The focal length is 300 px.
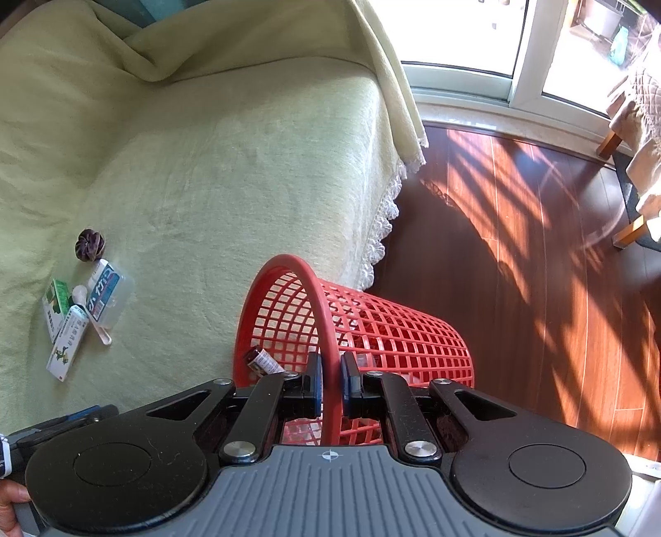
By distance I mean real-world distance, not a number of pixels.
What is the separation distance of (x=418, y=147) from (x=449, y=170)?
219 mm

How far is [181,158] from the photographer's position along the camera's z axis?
0.45 meters

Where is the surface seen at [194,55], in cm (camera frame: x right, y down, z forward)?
(-26.1, -49.5, 48.3)

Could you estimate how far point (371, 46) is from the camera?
376 mm

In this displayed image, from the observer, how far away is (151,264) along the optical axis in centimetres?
39.7

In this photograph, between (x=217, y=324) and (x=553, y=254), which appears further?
(x=553, y=254)

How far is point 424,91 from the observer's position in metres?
0.77

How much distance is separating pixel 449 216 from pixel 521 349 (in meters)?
0.36

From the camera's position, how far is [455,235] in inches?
26.29

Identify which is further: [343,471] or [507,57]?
[507,57]

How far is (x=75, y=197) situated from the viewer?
47.3 centimetres

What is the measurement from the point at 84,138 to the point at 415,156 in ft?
2.28

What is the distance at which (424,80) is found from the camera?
2.431ft

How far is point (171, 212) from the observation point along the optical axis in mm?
414

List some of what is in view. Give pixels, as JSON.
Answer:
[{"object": "red basket", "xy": [413, 330]}]

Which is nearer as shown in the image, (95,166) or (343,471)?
(343,471)

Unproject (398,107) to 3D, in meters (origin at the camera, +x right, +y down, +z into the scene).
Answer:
(0.142, -0.310, 0.454)

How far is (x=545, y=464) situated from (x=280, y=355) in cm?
22.0
